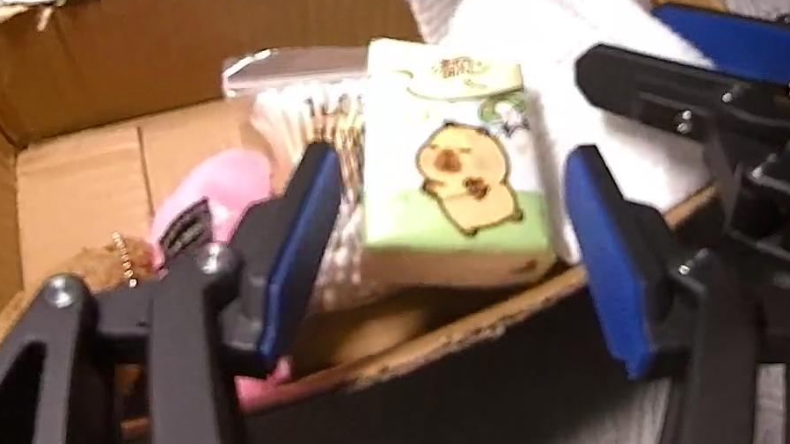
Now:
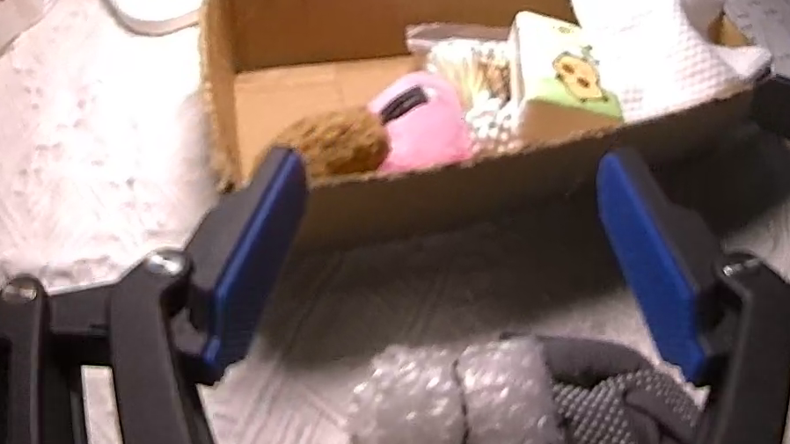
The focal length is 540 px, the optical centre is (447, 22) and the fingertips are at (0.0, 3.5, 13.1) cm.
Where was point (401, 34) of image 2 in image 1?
[218, 73]
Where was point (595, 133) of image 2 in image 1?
[486, 331]
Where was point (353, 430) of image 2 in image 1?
out of view
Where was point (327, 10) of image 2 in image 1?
[103, 53]
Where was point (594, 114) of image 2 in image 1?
[495, 257]
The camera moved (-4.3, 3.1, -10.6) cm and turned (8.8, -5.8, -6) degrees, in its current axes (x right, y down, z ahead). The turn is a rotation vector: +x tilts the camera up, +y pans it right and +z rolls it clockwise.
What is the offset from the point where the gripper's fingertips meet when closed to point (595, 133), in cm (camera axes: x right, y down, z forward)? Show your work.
In image 1: (486, 331)
Lens distortion: significant, but it mostly cancels in the depth
Without the rotation = (486, 331) rotated by (-8.8, 5.8, 6) degrees = (508, 463)
Disparity in y = 463 - 133 = 330 px
Pixels from centre = 463 - 22 = 441 px
Depth = (focal length * move down - pixels from centre * move ahead) / disparity = (540 * 3.1 - 441 * (-10.6)) / 330 = (1674 - (-4674.6)) / 330 = 6348.6 / 330 = 19.2 cm
Right of the camera: about 5.5 cm
Down from the camera: about 4.1 cm
From the fingertips = (right, down, depth) - fingertips = (5.5, 4.1, 19.2) - (0.0, 3.5, 13.1) = (5.5, 0.6, 6.1) cm
Between the fingers? no
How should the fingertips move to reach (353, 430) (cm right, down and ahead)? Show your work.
In image 1: out of view, so can't triangulate
Depth by eye: about 13.8 cm
Right of the camera: about -3.1 cm
Down from the camera: about 13.4 cm
From the fingertips = (right, down, depth) - fingertips = (-3.1, 13.4, 13.8) - (0.0, 3.5, 13.1) = (-3.1, 9.9, 0.7) cm
Between the fingers? no
